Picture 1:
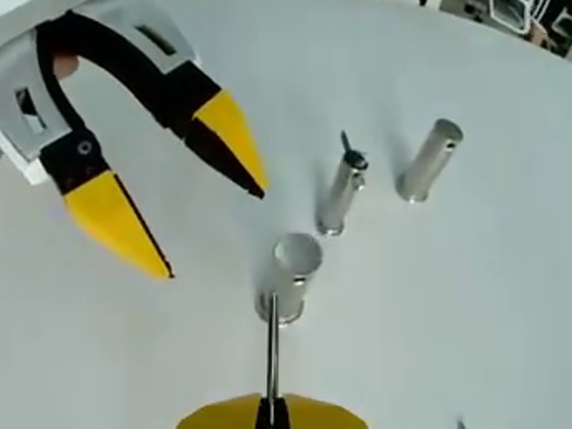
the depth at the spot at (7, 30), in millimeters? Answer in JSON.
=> {"result_mm": 93}
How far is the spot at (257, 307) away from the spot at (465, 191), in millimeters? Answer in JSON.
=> {"result_mm": 187}
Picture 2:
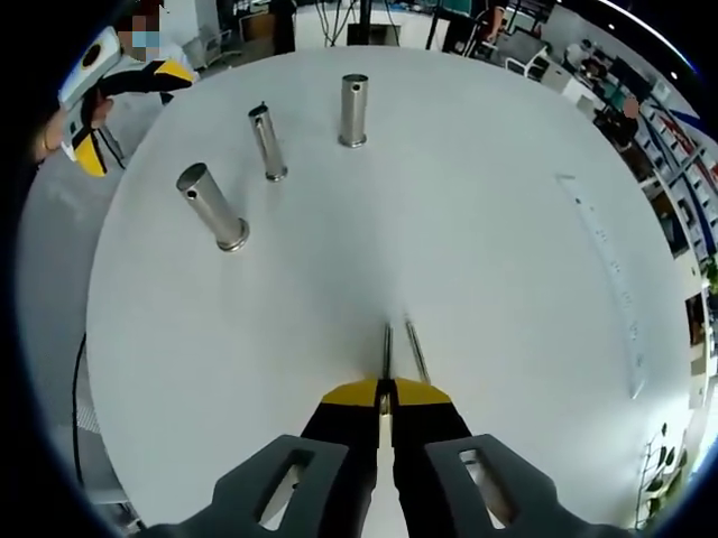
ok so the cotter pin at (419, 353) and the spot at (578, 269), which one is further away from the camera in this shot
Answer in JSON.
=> {"result": "spot at (578, 269)"}
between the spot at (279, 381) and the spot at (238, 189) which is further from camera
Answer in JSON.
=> {"result": "spot at (238, 189)"}
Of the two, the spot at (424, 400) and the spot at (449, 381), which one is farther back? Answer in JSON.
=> {"result": "spot at (449, 381)"}
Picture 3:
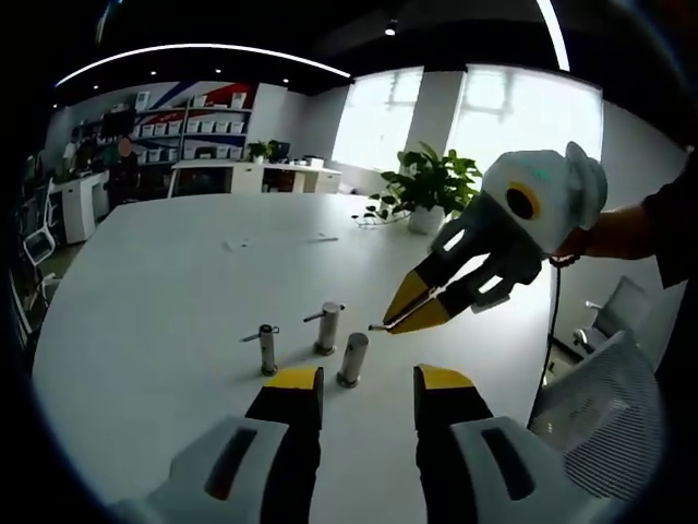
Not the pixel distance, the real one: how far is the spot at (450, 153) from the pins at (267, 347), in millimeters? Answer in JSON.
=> {"result_mm": 910}
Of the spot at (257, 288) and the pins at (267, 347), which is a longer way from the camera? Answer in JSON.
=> {"result": "spot at (257, 288)"}
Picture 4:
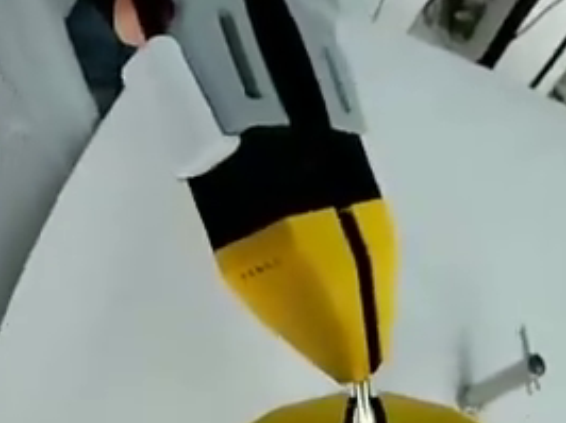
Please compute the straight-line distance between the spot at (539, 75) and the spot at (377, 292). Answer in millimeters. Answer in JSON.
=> {"result_mm": 1973}
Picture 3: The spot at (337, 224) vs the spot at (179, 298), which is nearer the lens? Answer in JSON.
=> {"result": "spot at (179, 298)"}
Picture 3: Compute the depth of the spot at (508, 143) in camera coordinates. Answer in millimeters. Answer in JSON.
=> {"result_mm": 1924}
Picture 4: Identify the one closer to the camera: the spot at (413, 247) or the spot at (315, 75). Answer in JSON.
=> {"result": "spot at (315, 75)"}
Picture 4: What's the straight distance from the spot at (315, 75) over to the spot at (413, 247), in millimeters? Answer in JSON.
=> {"result_mm": 193}
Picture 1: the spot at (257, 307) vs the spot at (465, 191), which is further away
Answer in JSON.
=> {"result": "spot at (465, 191)"}
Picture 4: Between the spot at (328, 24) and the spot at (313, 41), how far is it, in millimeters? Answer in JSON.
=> {"result_mm": 15}
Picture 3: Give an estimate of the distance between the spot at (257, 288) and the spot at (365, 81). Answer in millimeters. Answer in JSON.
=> {"result_mm": 4662}
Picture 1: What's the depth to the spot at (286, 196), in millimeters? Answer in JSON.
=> {"result_mm": 230}
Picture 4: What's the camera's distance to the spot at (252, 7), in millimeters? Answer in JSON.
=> {"result_mm": 132}
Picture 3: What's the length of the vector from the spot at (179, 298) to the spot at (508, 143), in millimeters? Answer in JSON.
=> {"result_mm": 2879}
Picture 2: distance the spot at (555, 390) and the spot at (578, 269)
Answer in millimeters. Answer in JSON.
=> {"result_mm": 117}
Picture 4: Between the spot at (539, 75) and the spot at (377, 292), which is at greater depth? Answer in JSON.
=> {"result": "spot at (539, 75)"}
